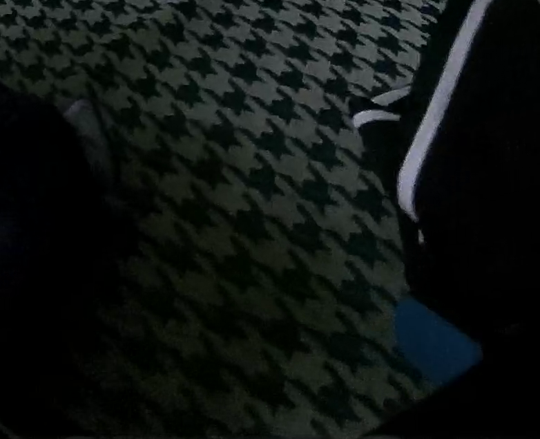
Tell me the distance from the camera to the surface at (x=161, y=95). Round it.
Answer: ~10in
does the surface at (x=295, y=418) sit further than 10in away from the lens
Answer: no
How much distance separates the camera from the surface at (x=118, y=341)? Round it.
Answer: ~7in
